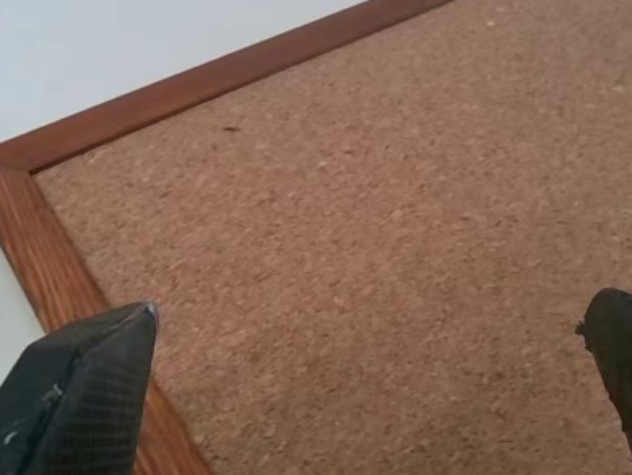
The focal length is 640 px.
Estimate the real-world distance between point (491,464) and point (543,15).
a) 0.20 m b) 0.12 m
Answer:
a
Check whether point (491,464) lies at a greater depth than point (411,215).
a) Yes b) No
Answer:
b
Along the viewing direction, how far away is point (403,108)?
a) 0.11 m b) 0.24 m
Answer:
b
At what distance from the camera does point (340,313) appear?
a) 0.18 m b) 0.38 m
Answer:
a
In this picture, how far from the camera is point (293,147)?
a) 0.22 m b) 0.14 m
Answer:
a
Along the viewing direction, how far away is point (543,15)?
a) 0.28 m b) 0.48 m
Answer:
a
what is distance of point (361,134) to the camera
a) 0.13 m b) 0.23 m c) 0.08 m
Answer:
b
